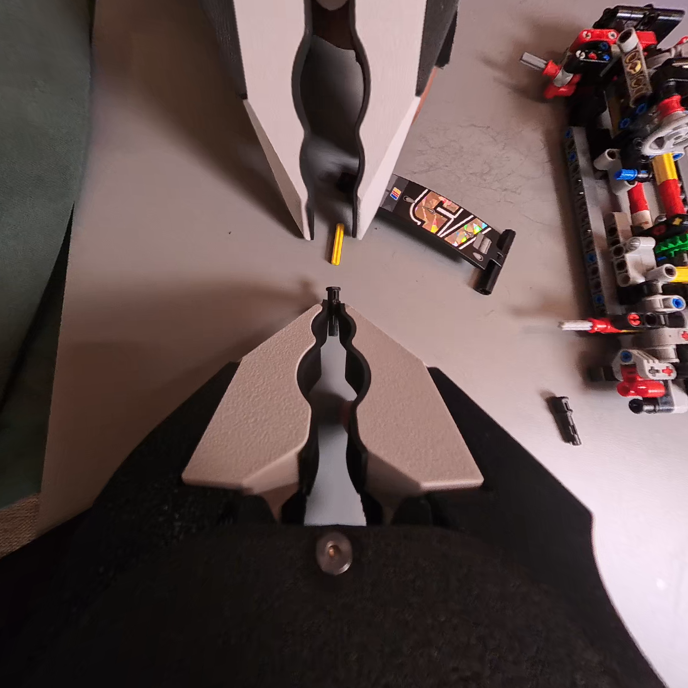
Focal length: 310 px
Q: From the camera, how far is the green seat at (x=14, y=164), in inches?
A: 4.9
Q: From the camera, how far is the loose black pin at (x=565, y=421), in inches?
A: 6.4
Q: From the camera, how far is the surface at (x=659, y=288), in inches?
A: 6.1
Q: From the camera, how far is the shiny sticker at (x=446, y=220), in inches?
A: 6.4
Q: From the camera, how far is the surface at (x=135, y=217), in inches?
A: 6.3
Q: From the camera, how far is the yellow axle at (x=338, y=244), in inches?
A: 6.5
